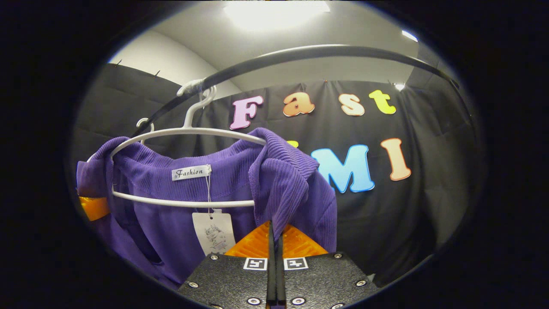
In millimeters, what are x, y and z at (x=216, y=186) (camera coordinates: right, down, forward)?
(-71, 40, 151)

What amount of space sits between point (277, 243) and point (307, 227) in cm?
7.5

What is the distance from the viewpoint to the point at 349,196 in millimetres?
664

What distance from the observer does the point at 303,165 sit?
141 mm

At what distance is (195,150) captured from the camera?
3.187ft

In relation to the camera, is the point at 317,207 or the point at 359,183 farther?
the point at 359,183

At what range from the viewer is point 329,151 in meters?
0.77

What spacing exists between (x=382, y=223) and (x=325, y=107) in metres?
0.97

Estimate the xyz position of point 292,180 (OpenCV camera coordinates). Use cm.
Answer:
(1.5, 2.3, 11.9)

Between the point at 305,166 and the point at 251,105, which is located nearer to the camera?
the point at 305,166

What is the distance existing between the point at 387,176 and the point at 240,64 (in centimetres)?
89.5

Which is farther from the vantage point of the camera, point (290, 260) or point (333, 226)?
point (333, 226)

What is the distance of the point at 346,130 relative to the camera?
0.77 metres

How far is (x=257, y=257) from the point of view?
2.80 inches

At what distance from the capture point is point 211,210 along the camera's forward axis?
0.14 meters

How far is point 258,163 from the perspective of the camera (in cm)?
14.5

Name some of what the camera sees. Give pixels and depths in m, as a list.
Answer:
- paper tag (213, 231): 0.130 m

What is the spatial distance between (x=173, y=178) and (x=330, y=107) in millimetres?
985
